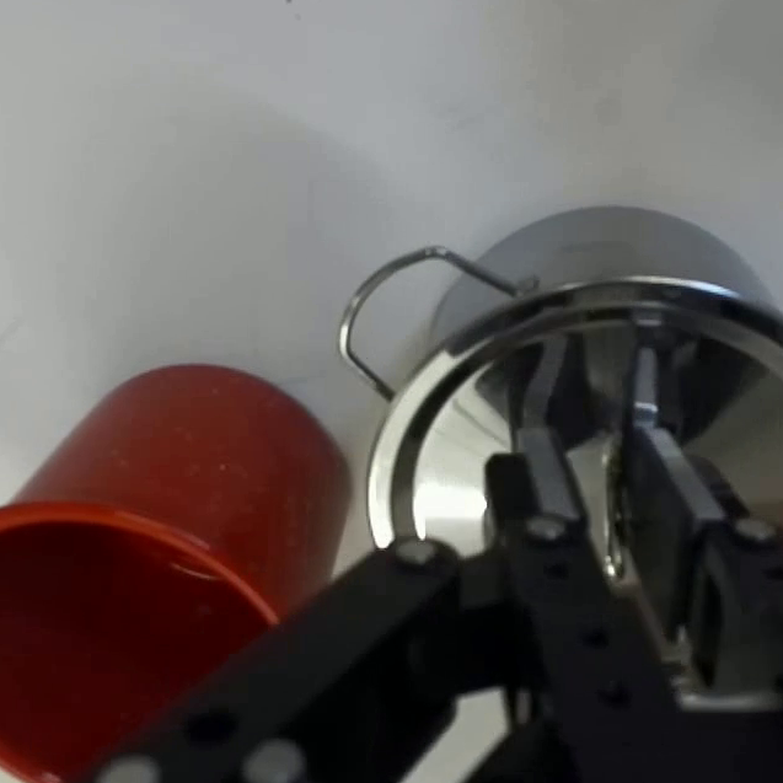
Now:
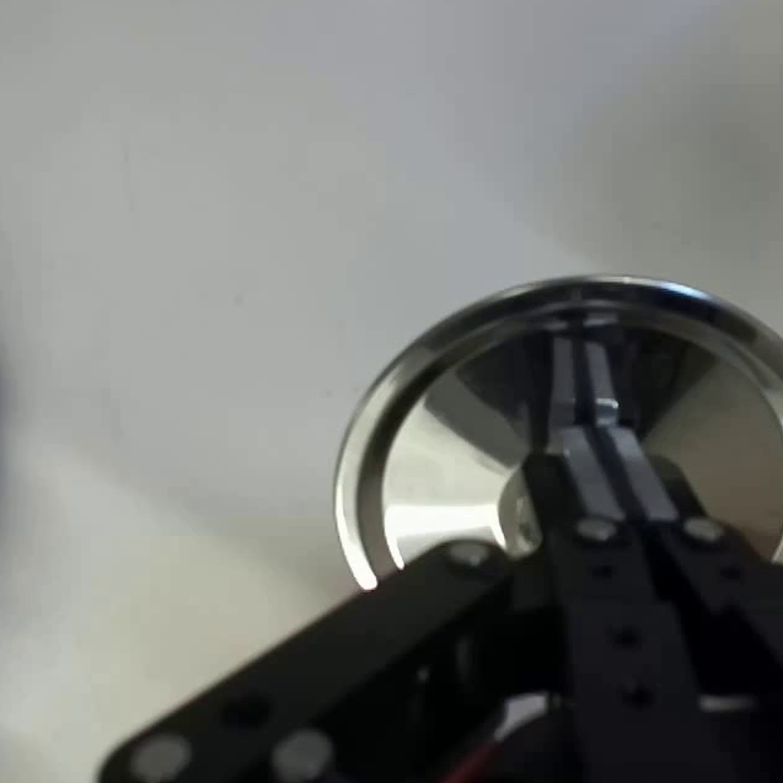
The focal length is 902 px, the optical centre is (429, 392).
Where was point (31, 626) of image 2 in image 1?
out of view
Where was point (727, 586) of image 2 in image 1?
on the gripper
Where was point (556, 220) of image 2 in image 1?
out of view
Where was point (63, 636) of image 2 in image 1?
out of view
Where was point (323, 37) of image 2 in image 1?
out of view
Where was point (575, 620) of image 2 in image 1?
on the gripper
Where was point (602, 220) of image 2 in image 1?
out of view
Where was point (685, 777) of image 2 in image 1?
on the gripper
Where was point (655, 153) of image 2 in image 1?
out of view
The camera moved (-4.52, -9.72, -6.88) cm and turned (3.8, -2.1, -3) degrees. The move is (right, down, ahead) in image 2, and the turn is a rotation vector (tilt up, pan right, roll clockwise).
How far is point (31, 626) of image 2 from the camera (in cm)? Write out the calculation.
Same point in image 1: out of view, so can't triangulate
Estimated depth ≈ 34.6 cm
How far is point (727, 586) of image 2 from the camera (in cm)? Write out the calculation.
Same point in image 1: it moves with the camera, so can't triangulate
Estimated depth ≈ 11.7 cm
